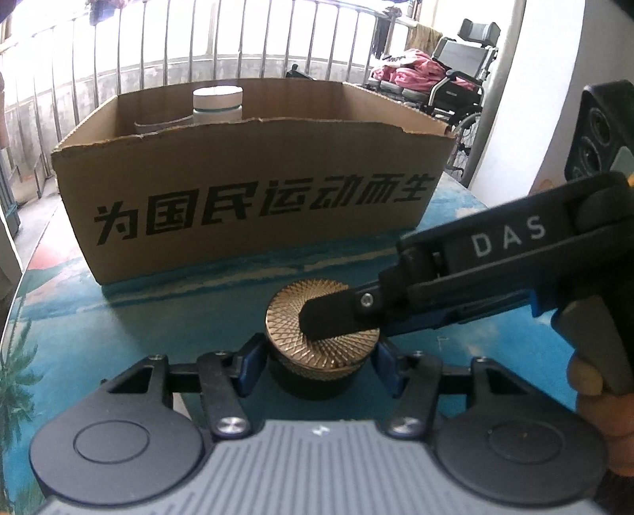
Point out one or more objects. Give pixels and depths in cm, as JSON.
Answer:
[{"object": "balcony railing", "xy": [159, 60], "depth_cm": 123.5}, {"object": "ribbed gold lid", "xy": [285, 317], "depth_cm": 13.3}, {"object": "white lidded bottle", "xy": [217, 101], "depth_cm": 24.7}, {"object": "cardboard box", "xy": [254, 198], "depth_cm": 19.8}, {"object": "wheelchair", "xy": [456, 83], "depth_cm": 114.1}]

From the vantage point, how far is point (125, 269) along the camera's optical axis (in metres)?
0.19

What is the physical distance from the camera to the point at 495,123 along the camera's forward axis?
1052mm

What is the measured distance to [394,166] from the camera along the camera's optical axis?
0.22 meters

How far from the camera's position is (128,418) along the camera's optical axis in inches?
2.19

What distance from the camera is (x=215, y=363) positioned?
0.10 metres

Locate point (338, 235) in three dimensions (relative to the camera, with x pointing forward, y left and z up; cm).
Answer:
(26.4, -1.5, 3.1)

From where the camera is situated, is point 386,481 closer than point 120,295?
Yes

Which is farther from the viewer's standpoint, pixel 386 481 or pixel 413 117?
pixel 413 117

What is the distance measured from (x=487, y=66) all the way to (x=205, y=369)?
1854mm

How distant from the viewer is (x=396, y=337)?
0.20m

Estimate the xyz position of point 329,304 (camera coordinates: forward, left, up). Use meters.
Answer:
(0.117, -0.003, -0.014)

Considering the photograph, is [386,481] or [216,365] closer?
[386,481]

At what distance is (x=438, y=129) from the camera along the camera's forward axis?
0.24 meters

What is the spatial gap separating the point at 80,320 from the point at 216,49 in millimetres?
1838

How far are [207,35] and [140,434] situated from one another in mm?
1996

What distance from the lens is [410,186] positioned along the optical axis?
0.25m

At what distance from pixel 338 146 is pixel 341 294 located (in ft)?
0.40
